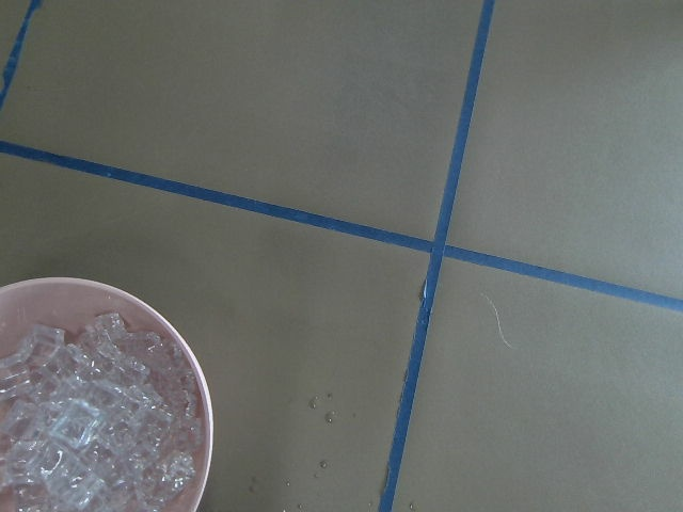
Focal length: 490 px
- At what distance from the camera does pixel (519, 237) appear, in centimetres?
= 42.8
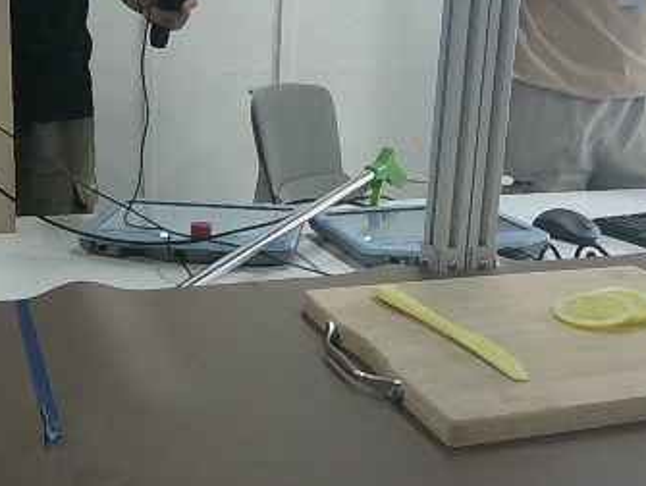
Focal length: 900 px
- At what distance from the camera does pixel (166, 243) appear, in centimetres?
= 116.9
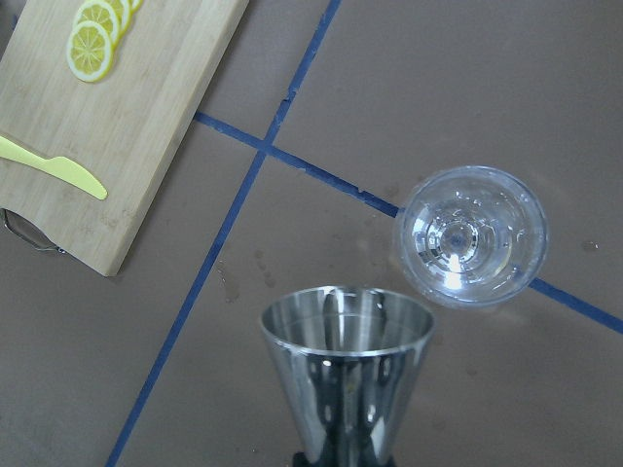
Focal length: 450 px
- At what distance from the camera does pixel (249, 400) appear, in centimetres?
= 43.2
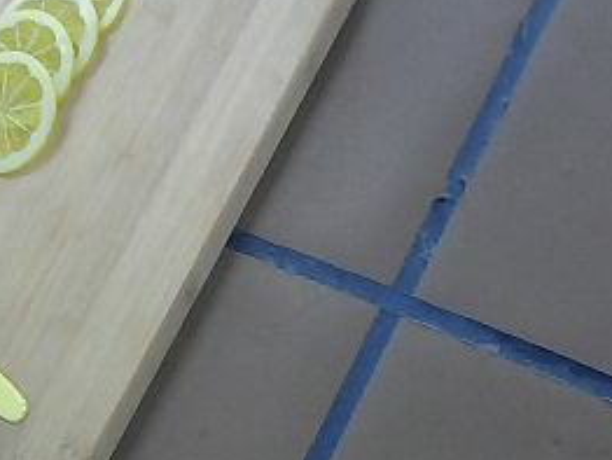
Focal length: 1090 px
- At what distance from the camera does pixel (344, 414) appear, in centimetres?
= 45.1
